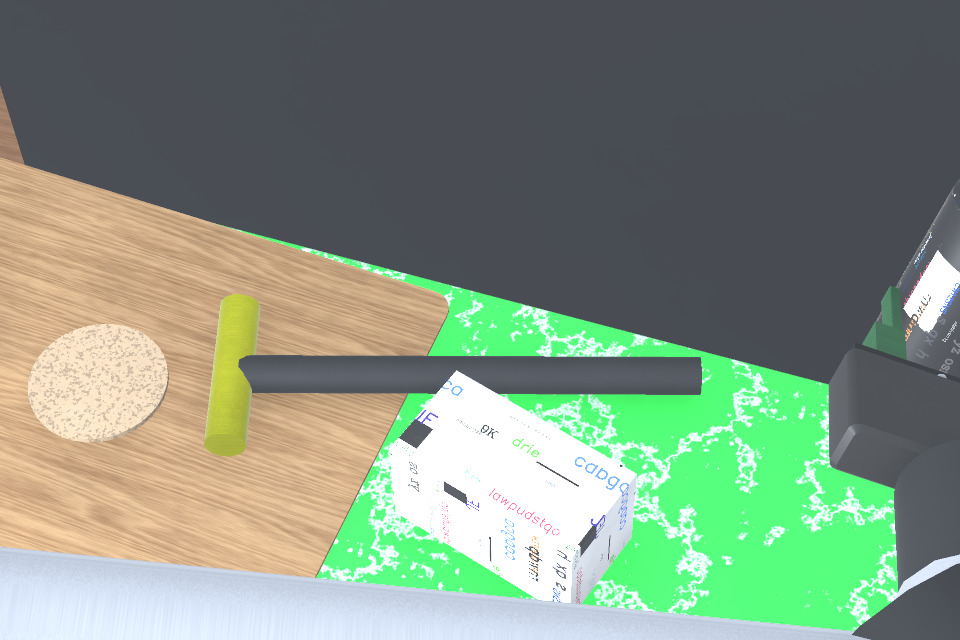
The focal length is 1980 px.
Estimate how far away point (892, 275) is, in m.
1.720
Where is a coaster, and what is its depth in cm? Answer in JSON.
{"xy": [98, 383], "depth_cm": 129.5}
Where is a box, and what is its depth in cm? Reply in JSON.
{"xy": [512, 491], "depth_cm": 115.9}
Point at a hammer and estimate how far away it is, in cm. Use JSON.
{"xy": [408, 374], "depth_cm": 127.1}
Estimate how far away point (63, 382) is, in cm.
129.6
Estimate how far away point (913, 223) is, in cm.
165.8
